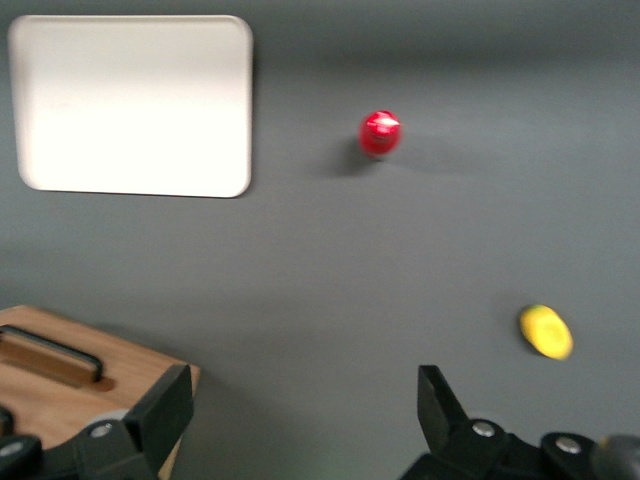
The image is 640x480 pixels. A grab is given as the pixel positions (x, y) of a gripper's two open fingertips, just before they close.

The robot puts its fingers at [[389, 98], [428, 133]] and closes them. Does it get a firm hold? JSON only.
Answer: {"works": false, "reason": "misses"}

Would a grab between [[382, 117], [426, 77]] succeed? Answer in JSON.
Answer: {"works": false, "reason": "finger_hits_object"}

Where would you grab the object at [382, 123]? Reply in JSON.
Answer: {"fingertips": [[355, 123], [406, 143]]}

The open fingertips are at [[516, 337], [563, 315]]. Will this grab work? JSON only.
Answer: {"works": true}

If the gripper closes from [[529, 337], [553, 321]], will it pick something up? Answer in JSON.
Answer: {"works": false, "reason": "too_narrow"}

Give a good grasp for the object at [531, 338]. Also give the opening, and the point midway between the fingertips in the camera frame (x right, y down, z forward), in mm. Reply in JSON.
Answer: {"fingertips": [[520, 341], [562, 317]], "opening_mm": 72, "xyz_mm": [335, 138, 591]}

